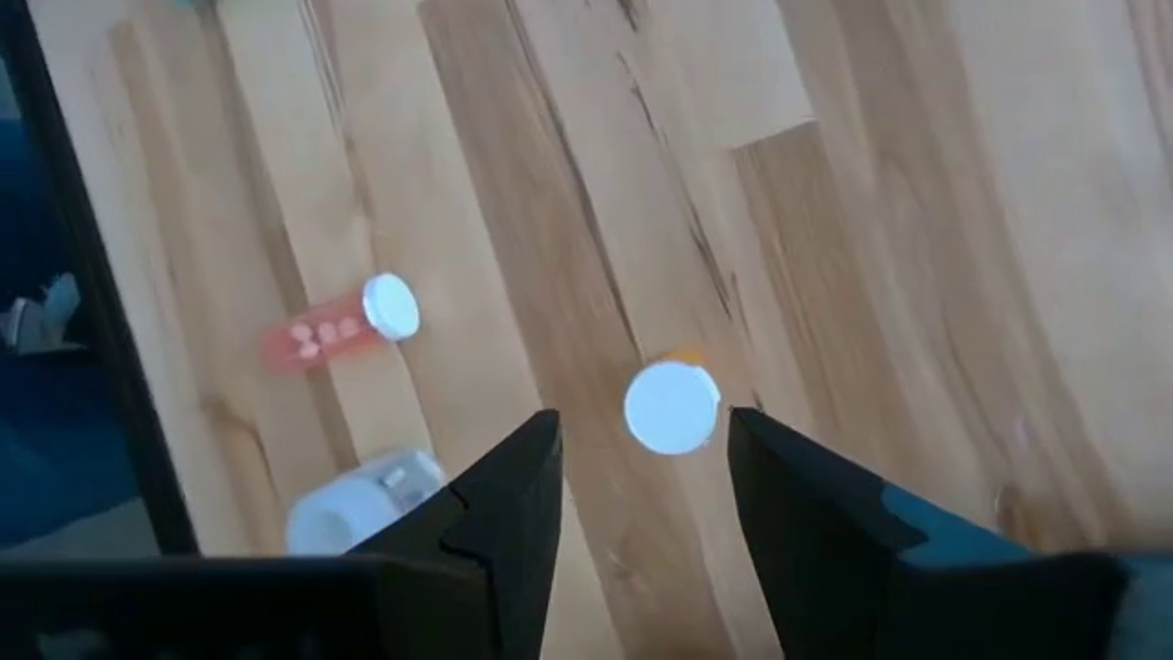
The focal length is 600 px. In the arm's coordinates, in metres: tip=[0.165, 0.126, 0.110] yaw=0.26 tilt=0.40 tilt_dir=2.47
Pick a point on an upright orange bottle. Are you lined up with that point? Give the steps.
Upright orange bottle: at (673, 407)
Where the gripper would land: (686, 387)
Offset right in the image ≈ -0.004 m
Offset up in the image ≈ -0.006 m
Image right, in the arm's axes = (cos(yaw), sin(yaw)) = (cos(0.26), sin(0.26)) = (0.966, 0.257)
Image up, in the arm's axes = (-sin(yaw), cos(yaw)) = (-0.257, 0.966)
Move = offset right × image right + offset up × image up = -0.004 × (0.966, 0.257) + (-0.006) × (-0.257, 0.966) = (-0.002, -0.007) m
New position = tip + move = (0.165, 0.126) + (-0.002, -0.007) = (0.163, 0.119) m
Distance to move = √((-0.002)² + (-0.007)²) = 0.007 m
Lined up (within 0.02 m)? 0.007 < 0.02, so yes
